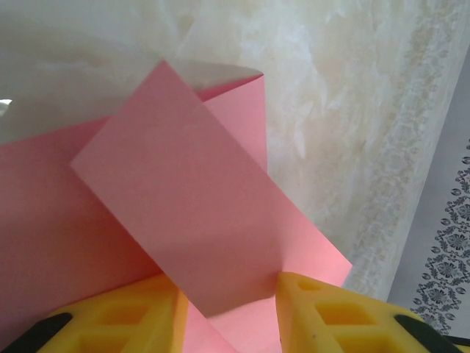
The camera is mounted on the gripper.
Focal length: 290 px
1. I need the distance from the fingertips to the pink paper at column 201, row 206. Use mm.
It measures 35mm.
